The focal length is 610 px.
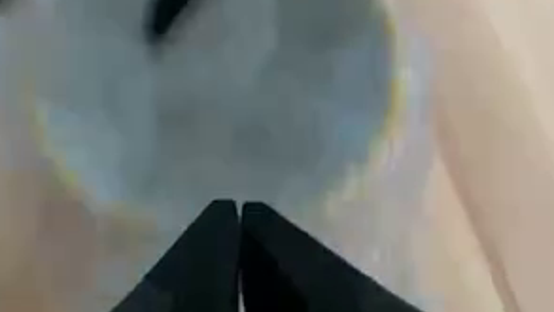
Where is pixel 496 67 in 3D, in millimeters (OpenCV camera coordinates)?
(95, -40, 282)

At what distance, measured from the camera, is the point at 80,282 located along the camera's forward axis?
0.765 ft

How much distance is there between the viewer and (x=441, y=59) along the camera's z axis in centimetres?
28.2

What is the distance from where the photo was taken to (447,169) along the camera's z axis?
0.263 metres

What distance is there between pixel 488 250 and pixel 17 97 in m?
0.206

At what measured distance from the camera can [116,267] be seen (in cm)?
23.6

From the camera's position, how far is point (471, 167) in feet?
0.868

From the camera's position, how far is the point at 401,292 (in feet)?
0.800

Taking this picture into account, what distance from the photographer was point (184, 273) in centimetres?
7.6

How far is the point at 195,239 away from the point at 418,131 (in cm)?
19.5

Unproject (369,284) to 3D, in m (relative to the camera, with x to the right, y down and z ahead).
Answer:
(0.011, 0.015, 0.076)

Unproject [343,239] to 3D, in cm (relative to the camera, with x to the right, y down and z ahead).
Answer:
(2.5, 3.2, 24.9)

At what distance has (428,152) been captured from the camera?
26.6 cm

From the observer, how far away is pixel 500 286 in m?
0.248

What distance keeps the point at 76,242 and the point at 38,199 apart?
0.025 metres
